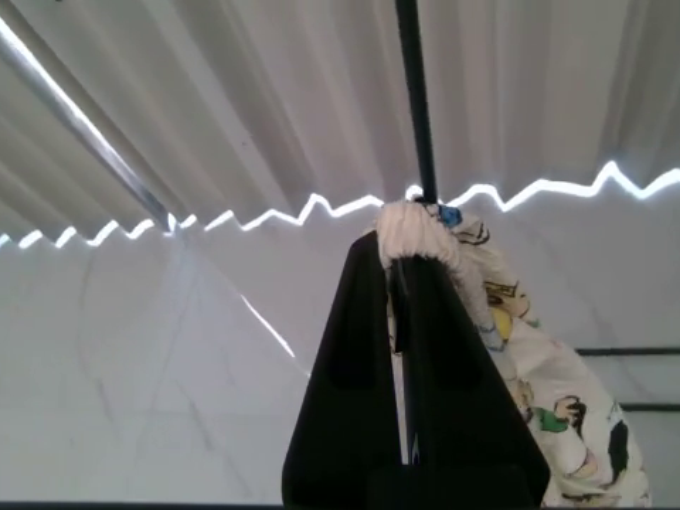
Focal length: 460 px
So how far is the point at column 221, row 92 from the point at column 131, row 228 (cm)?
It comes to 85.5 cm.
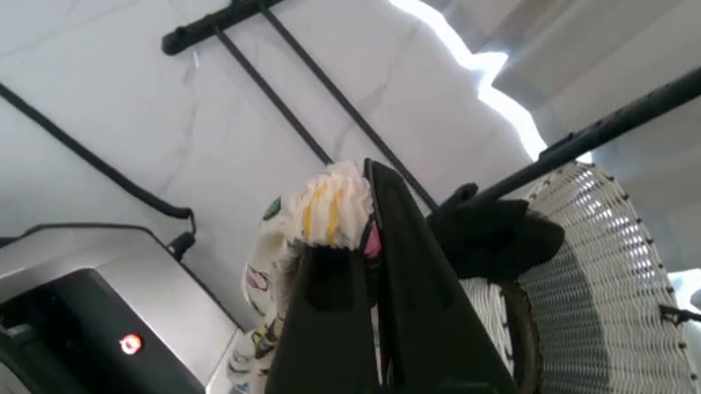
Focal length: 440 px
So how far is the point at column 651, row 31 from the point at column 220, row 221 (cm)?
It comes to 98.1 cm.
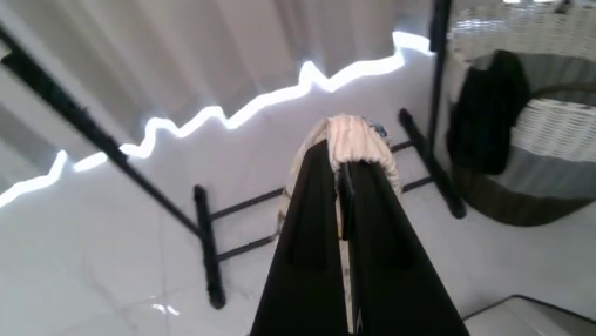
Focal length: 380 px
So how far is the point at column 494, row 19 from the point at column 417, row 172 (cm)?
It comes to 47.8 cm.
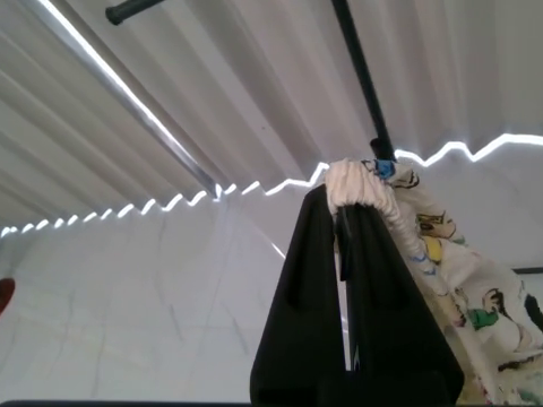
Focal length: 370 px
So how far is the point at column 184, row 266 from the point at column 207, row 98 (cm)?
It comes to 82.8 cm.
